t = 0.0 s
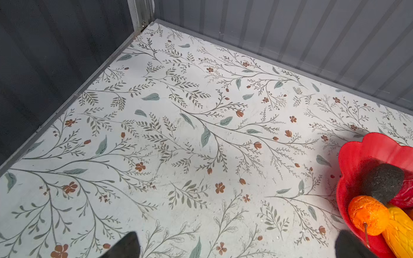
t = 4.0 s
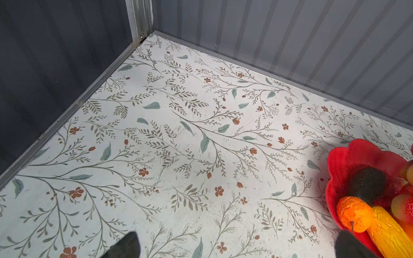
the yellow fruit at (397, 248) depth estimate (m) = 0.264
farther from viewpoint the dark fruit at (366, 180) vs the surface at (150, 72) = surface at (150, 72)
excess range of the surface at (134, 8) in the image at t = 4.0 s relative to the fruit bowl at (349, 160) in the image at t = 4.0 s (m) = 0.176
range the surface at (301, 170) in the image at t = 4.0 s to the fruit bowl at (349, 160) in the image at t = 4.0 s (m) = 0.101
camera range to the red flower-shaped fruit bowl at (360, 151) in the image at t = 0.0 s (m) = 0.324
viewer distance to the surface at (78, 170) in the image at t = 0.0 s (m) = 0.323
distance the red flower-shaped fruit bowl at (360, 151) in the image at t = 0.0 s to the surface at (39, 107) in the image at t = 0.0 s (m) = 0.578
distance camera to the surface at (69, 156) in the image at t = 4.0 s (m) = 0.351
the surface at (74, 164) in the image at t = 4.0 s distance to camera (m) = 0.345
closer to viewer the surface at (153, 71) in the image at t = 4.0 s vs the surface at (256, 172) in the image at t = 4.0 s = surface at (256, 172) in the image at t = 4.0 s
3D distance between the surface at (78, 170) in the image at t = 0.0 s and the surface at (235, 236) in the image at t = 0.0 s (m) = 0.247
